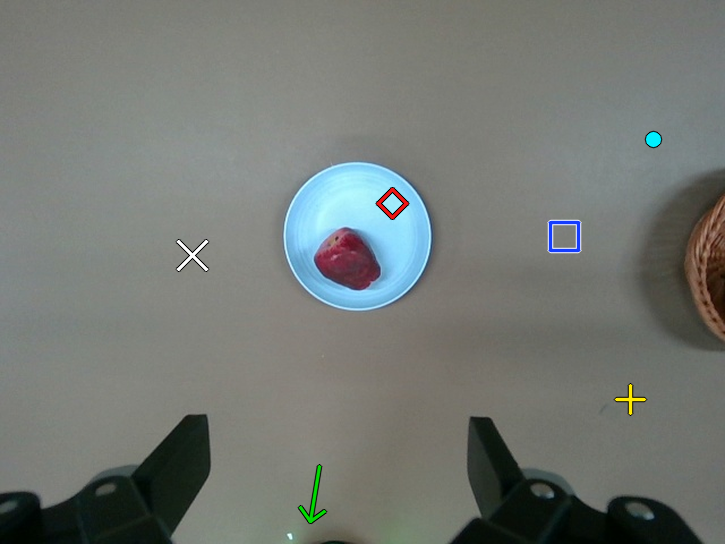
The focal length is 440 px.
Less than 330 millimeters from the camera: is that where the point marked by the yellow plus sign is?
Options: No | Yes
No
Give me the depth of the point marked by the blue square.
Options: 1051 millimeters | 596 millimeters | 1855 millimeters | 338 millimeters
596 millimeters
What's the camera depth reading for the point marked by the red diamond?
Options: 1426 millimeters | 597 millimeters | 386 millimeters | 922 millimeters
597 millimeters
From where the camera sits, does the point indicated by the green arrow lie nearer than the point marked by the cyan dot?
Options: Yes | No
No
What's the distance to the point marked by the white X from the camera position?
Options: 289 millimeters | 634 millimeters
634 millimeters
